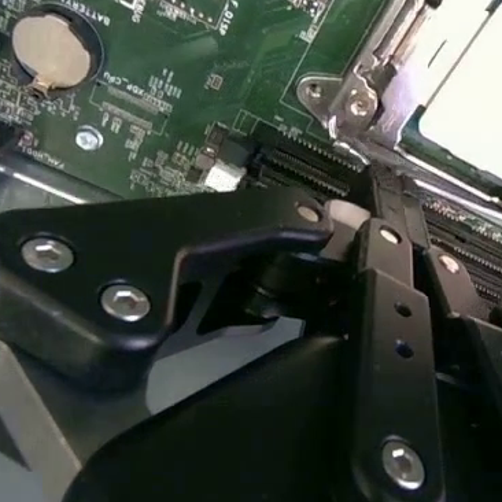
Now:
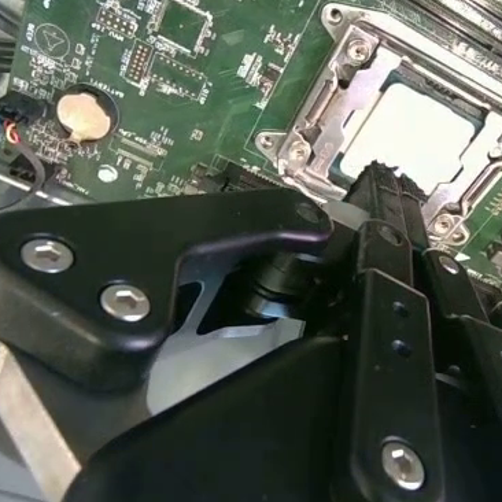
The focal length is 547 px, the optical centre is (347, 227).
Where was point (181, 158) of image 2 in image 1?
[192, 116]
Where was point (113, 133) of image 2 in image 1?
[95, 79]
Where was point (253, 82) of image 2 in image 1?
[297, 1]
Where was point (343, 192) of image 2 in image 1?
[419, 164]
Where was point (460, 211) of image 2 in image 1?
out of view
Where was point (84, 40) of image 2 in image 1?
out of view
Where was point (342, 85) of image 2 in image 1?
[431, 2]
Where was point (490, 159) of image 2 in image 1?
out of view
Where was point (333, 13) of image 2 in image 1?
out of view
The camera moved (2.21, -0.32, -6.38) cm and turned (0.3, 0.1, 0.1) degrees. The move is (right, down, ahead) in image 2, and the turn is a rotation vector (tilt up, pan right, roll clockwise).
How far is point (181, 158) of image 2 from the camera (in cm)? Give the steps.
Same point in image 1: (192, 116)
Lens distortion: small
Corrected for the turn = (192, 116) rotated by (-0.3, -0.1, -0.1) degrees = (191, 119)
Disparity in y = 119 − 158 = -39 px
Pixels from centre = 119 − 227 = -108 px
Depth = (focal length × move down − pixels from centre × move ahead) ÷ disparity = (547 × (-0.32) − (-108) × (-6.38)) ÷ (-39) = (-175.04 − 689.04) ÷ (-39) = -864.08 ÷ (-39) = 22.2 cm
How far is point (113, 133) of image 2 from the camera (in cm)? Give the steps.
Same point in image 1: (95, 79)
Lens distortion: small
Corrected for the turn = (95, 79) rotated by (-0.3, -0.1, -0.1) degrees = (94, 82)
Disparity in y = 82 − 133 = -51 px
Pixels from centre = 82 − 227 = -145 px
Depth = (focal length × move down − pixels from centre × move ahead) ÷ disparity = (547 × (-0.32) − (-145) × (-6.38)) ÷ (-51) = (-175.04 − 925.1) ÷ (-51) = -1100.14 ÷ (-51) = 21.6 cm
